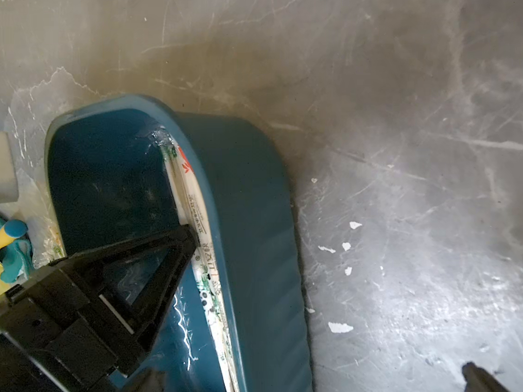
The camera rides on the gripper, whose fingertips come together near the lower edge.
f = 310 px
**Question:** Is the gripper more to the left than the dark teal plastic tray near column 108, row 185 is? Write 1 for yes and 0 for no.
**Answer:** 0

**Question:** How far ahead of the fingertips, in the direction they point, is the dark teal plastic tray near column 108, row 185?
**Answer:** 14.1 cm in the pointing direction.

